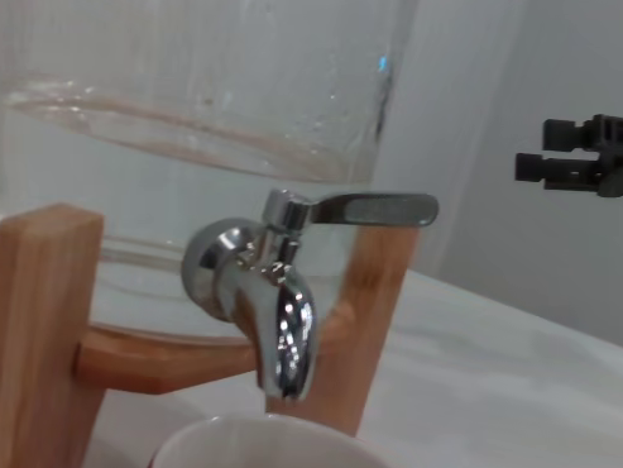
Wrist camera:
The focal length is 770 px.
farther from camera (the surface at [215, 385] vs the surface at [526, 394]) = surface at [526, 394]
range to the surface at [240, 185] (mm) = 240
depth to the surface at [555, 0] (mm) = 1234
